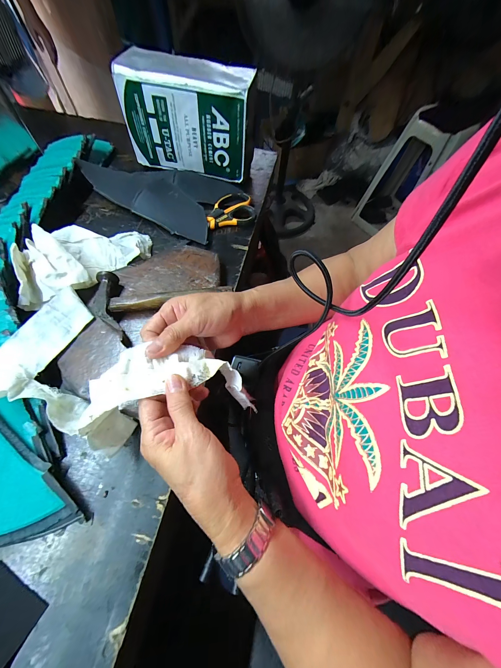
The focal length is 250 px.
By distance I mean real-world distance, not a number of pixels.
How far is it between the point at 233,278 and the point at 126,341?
191 millimetres

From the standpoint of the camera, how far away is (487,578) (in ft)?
0.366

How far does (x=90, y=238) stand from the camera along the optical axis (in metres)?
0.391

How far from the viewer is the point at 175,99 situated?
0.429 meters

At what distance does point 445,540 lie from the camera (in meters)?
0.125

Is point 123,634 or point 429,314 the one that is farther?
point 123,634

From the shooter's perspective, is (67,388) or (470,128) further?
(470,128)

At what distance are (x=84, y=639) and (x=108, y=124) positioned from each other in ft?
2.950

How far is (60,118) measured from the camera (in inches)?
24.30

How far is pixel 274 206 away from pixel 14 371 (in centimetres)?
153.9

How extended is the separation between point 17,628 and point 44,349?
0.259m

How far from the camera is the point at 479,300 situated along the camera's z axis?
14.9 centimetres

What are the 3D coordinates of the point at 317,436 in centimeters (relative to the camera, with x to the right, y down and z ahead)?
(6.2, 9.4, 23.1)

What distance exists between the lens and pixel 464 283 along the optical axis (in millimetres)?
158

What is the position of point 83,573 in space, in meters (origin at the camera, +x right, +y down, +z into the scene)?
(-0.158, 0.227, 0.237)

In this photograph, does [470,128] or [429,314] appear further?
[470,128]

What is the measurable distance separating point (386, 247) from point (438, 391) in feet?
0.629

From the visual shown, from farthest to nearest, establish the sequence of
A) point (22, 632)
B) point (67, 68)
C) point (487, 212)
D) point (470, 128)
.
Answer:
point (67, 68)
point (470, 128)
point (22, 632)
point (487, 212)

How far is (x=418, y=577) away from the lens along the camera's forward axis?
135mm

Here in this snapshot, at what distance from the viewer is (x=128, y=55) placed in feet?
1.417

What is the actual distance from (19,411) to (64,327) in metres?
0.108

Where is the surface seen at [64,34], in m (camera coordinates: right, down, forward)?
(-0.928, -1.494, 1.252)

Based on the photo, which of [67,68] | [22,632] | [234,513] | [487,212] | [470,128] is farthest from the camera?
[67,68]
